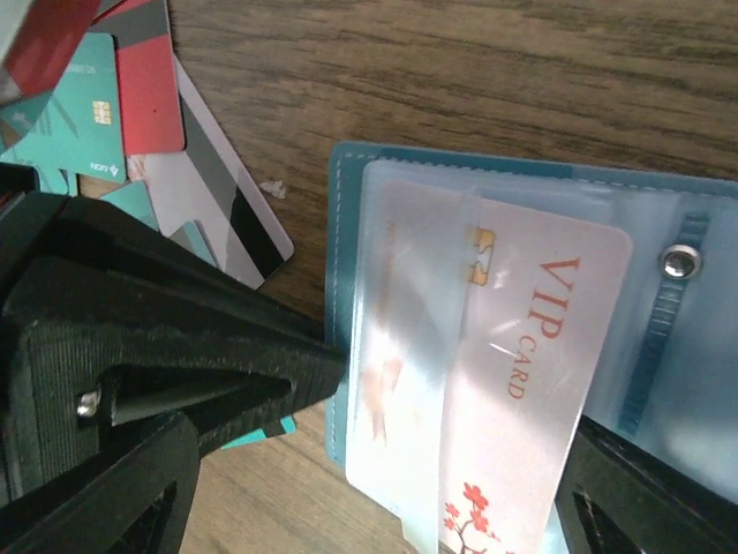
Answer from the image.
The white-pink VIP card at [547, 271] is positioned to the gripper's right.
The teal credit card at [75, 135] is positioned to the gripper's left.
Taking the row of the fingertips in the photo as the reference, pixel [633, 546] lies below it.
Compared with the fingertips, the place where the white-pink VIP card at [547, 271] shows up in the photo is higher.
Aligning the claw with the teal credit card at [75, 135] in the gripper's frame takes 12.6 cm to the left and 4.6 cm up.
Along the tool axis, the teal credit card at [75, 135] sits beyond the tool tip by 12.1 cm.
